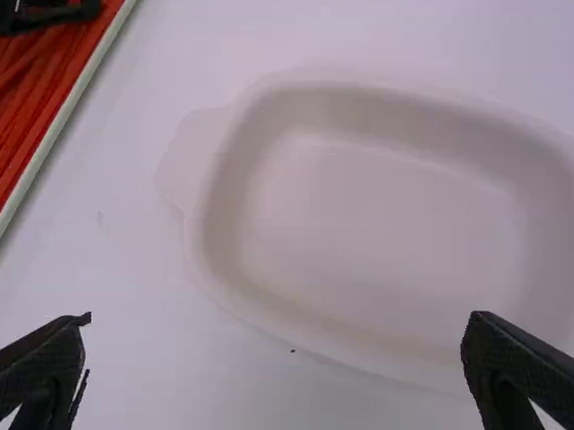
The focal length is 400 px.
Query: find the forward offset of the white dish at [222, 197] from the fingertips along the tool axis
I need it in cm. Just the number.
Result: 12.5
Query: By how much, and which way, is the white dish at [222, 197] off to the side of the gripper, in cm? Just the number. Use signs: + is right.
Result: -2.9
